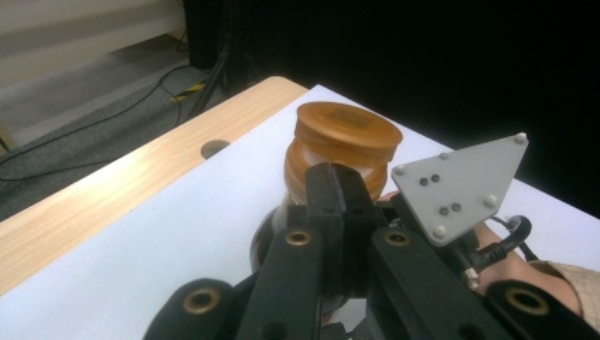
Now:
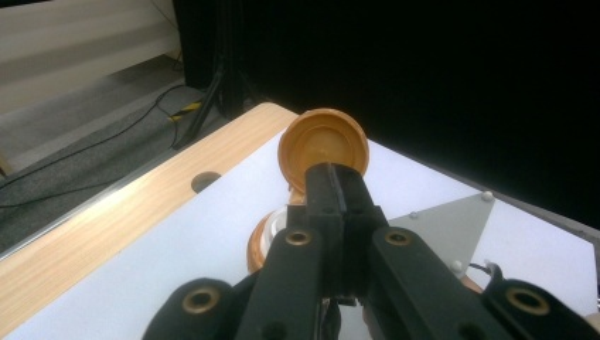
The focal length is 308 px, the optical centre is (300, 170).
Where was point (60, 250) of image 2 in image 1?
[69, 208]
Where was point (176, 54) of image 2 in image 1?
[180, 34]
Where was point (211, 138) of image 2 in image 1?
[220, 107]
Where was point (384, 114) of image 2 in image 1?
[391, 96]
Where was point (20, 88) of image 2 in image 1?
[23, 61]
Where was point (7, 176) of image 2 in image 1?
[10, 150]
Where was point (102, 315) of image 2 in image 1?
[113, 270]
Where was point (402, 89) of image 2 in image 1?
[411, 71]
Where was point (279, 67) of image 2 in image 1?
[286, 47]
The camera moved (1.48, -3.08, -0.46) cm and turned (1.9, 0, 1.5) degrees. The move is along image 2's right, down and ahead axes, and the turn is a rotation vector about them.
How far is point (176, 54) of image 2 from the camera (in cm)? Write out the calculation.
Match in image 1: (180, 34)
Lens distortion: small
Without the rotation = (180, 34) rotated by (-1.9, 0, -1.5) degrees = (178, 49)
Disparity in y = 49 − 54 = -5 px, too small to triangulate
Estimated depth ≈ 198.8 cm
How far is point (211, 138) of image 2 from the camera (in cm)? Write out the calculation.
Match in image 1: (220, 107)
Lens distortion: small
Without the rotation = (220, 107) rotated by (-1.9, 0, -1.5) degrees = (219, 120)
Disparity in y = 120 − 138 = -18 px
Pixels from centre = 120 − 170 = -50 px
Depth = (focal length × move down − pixels from centre × move ahead) / disparity = (308 × (-3.08) − (-50) × (-0.46)) / (-18) = (-948.64 − 23) / (-18) = -971.64 / (-18) = 54.0 cm
